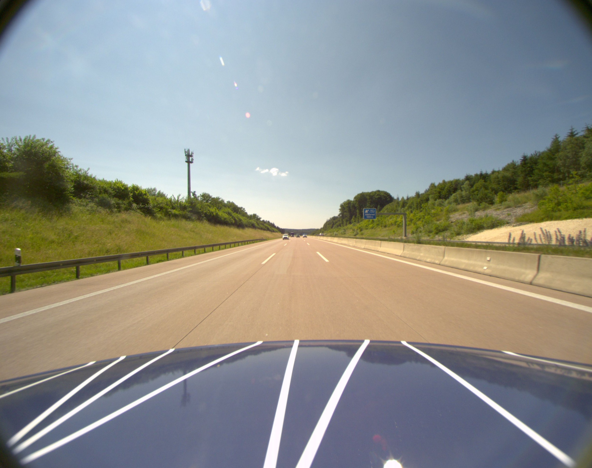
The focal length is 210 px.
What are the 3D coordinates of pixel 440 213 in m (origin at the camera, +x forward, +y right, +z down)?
(62.02, 42.79, -6.73)

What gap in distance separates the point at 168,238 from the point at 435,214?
70.5 meters

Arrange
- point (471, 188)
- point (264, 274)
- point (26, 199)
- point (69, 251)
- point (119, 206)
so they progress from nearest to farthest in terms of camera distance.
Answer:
point (264, 274) < point (69, 251) < point (26, 199) < point (119, 206) < point (471, 188)

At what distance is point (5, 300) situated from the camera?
6.04 metres

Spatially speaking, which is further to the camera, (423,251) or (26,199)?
(26,199)

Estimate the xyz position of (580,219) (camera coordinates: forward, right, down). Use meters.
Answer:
(25.43, 34.73, -2.07)

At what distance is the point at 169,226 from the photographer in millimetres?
28238

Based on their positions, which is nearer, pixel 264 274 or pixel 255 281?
pixel 255 281

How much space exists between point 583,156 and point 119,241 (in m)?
79.7

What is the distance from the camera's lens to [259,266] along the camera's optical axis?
1114cm

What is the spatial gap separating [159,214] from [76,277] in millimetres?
24198

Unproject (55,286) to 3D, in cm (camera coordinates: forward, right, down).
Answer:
(810, -942, 196)

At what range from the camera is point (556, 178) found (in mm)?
50015

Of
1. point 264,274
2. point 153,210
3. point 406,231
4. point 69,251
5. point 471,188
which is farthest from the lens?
point 471,188

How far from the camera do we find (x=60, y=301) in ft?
19.0

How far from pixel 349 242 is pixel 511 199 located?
147 ft

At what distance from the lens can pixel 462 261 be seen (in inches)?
314

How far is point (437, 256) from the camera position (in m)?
9.49

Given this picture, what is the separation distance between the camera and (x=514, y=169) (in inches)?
2629

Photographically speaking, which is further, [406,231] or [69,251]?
[406,231]

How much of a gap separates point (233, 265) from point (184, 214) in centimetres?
3014

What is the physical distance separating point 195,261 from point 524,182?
86.8m

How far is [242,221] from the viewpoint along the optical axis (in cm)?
7445
